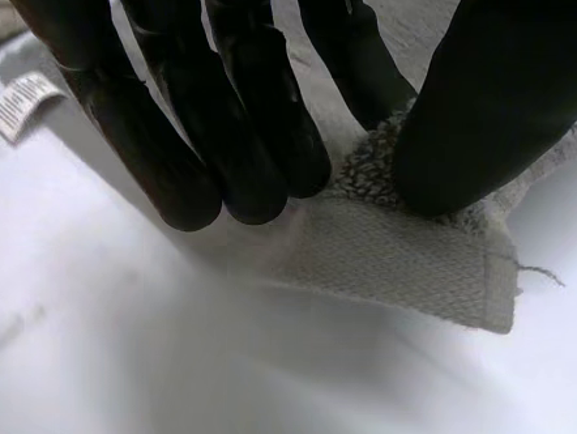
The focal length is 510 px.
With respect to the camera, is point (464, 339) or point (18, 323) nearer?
point (464, 339)

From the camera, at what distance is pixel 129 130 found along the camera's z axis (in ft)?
0.39

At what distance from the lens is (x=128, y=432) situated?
0.17m

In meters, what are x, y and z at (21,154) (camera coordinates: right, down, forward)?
(-0.144, -0.033, 0.282)

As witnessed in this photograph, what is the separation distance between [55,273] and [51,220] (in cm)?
3.4

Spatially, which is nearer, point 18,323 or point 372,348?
point 372,348

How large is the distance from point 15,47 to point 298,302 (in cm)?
32.1

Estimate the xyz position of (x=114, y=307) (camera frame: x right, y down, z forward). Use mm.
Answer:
(-67, 35, 200)

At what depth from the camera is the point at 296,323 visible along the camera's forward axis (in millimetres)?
170

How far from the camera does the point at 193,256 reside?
0.660 feet

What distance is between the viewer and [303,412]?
15.3 cm

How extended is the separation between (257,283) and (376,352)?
5.0 centimetres

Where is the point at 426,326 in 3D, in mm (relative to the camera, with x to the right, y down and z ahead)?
(42, 34, 155)

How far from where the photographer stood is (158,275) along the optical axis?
203mm

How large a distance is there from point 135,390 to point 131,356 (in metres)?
0.01

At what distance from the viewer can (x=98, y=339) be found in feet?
0.63

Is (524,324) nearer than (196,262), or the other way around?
(524,324)

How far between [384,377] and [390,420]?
0.041 ft

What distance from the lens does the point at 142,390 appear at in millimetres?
175

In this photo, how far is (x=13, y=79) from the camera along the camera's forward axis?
13.37 inches

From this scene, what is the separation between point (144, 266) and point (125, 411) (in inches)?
2.29
